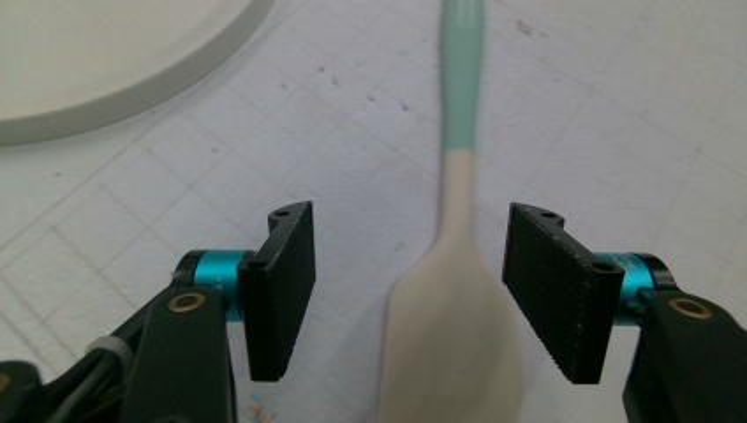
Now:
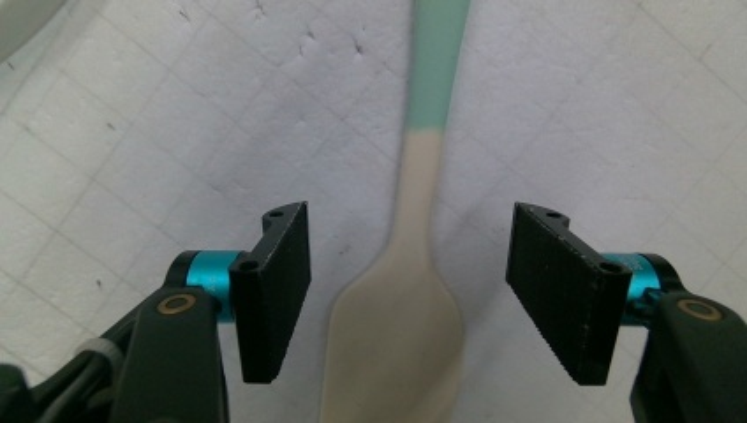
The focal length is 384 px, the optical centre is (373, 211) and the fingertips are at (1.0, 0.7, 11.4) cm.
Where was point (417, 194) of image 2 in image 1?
[458, 199]
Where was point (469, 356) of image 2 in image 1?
[525, 345]
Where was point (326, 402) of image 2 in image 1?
[385, 402]
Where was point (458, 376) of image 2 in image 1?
[518, 366]
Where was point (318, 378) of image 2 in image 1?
[375, 374]
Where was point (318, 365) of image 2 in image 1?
[375, 360]
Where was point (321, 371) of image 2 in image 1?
[378, 366]
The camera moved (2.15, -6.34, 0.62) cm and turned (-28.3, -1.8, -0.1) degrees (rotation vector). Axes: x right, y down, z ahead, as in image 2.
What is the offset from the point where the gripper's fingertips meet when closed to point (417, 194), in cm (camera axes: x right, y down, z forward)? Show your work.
Match in image 1: (458, 199)
Lens distortion: small
With the camera's turn undone = (458, 199) rotated by (28.3, 1.8, 0.1) degrees = (486, -12)
Disparity in y = -12 - 194 = -206 px
Pixels from centre = -12 - 211 = -223 px
Depth = (focal length × move down - pixels from centre × move ahead) / disparity = (384 × (-6.34) - (-223) × 0.62) / (-206) = (-2434.56 - (-138.26)) / (-206) = -2296.3 / (-206) = 11.1 cm
Right of the camera = (x - centre x) × depth / focal length = (417 - 373) × 11.1 / 384 = 1.3 cm
Down from the camera = (y - centre y) × depth / focal length = (194 - 211) × 11.1 / 384 = -0.5 cm
From the fingertips = (right, down, depth) - fingertips = (1.3, -0.5, 11.1) - (1.0, 0.7, 11.4) = (0.3, -1.2, -0.3) cm
Between the fingers? maybe
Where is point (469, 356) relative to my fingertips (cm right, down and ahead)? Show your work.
Match in image 1: (525, 345)
Lens distortion: small
With the camera's turn undone = (525, 345) rotated by (28.3, 1.8, 0.1) degrees = (532, 150)
Disparity in y = 150 - 356 = -206 px
Pixels from centre = 150 - 211 = -61 px
Depth = (focal length × move down - pixels from centre × move ahead) / disparity = (384 × (-6.34) - (-61) × 0.62) / (-206) = (-2434.56 - (-37.82)) / (-206) = -2396.74 / (-206) = 11.6 cm
Right of the camera = (x - centre x) × depth / focal length = (469 - 373) × 11.6 / 384 = 2.9 cm
Down from the camera = (y - centre y) × depth / focal length = (356 - 211) × 11.6 / 384 = 4.4 cm
From the fingertips = (right, down, depth) - fingertips = (2.9, 4.4, 11.6) - (1.0, 0.7, 11.4) = (1.9, 3.7, 0.2) cm
Between the fingers? no
